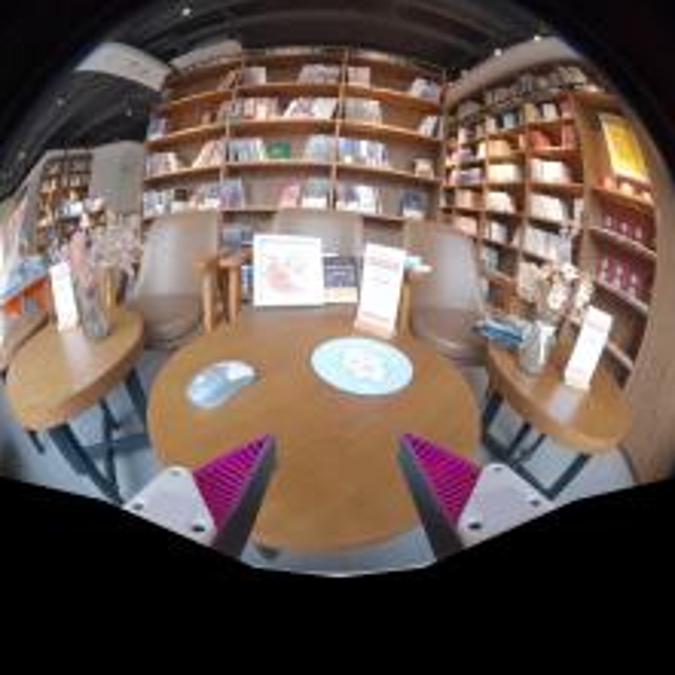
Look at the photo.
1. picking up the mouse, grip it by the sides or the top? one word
Sides
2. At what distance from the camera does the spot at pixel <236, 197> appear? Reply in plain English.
The distance between the camera and the spot at pixel <236, 197> comes out to 69.8 inches.
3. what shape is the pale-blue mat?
round, like a disc
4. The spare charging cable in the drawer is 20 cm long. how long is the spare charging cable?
20 cm
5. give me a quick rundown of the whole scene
Looks like a bookshop or reading area, with tall wooden shelves full of books behind some brown chairs. The middle table has a computer mouse, a pale-blue mat, a framed picture and a standing sign. Smaller tables on either side hold vases of dried flowers and more signs.
